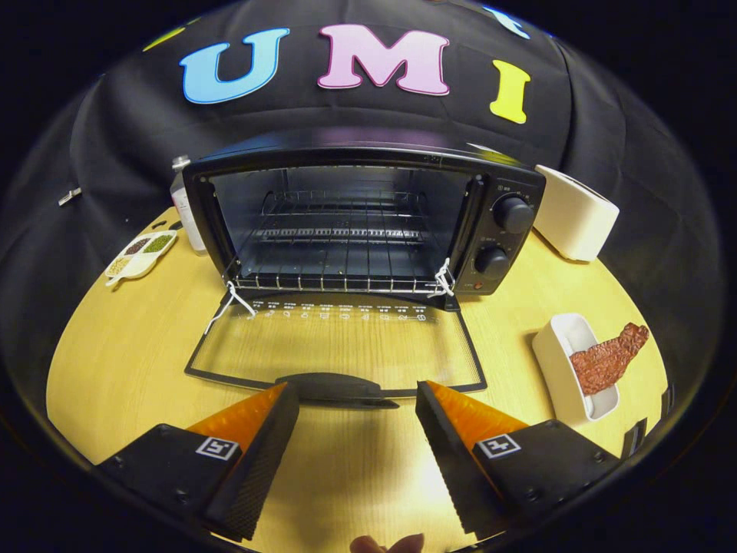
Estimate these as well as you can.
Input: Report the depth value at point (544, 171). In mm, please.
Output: Close to 400 mm.
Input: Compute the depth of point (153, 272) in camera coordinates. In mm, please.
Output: Maybe 332 mm.
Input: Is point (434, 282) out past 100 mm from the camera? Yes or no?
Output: Yes
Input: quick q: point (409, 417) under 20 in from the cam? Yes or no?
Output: Yes
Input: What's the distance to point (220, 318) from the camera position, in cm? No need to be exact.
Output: It's roughly 26 cm from the lens.
